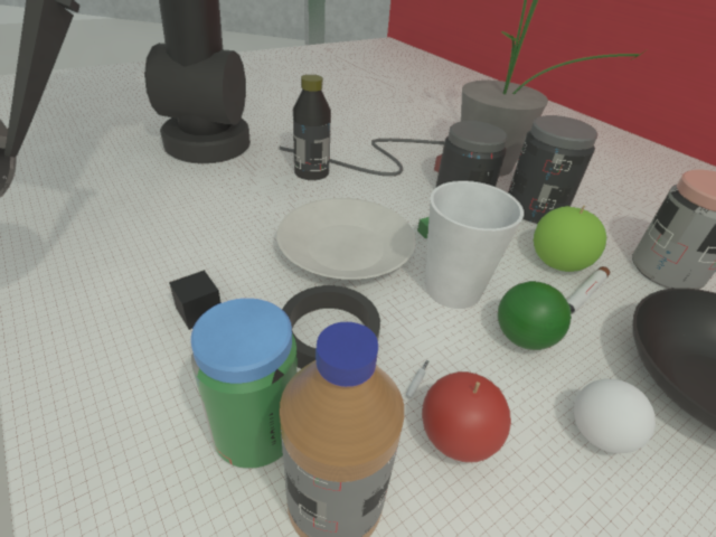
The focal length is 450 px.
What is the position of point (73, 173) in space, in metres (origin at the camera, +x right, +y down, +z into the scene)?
(-0.410, -0.136, 0.645)

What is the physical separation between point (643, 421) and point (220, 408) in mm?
304

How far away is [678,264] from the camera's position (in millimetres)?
508

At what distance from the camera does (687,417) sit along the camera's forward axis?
39.6 cm

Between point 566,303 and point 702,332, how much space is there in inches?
6.78

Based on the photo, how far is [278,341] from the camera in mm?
277

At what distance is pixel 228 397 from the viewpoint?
273mm

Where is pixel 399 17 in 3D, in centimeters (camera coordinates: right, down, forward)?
(12.6, -75.3, 134.3)

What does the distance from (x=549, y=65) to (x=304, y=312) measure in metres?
0.891

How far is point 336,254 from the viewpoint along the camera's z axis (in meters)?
0.535

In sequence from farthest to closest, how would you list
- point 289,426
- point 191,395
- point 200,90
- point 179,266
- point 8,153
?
point 200,90
point 179,266
point 191,395
point 8,153
point 289,426

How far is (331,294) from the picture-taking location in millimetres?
457

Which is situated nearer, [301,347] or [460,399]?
[460,399]

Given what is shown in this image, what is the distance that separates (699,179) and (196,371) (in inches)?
21.42

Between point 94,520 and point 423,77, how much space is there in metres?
1.086

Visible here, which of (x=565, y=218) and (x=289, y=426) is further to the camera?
(x=565, y=218)

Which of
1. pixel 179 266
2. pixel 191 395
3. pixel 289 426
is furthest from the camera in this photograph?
pixel 179 266

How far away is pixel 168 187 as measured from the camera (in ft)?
2.080

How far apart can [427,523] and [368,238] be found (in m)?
0.332

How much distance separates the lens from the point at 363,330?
0.222 meters

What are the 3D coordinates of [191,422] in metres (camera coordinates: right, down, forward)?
(-0.134, 0.124, 0.361)

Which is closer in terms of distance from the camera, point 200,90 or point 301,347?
point 301,347

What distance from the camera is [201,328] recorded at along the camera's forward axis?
0.924ft
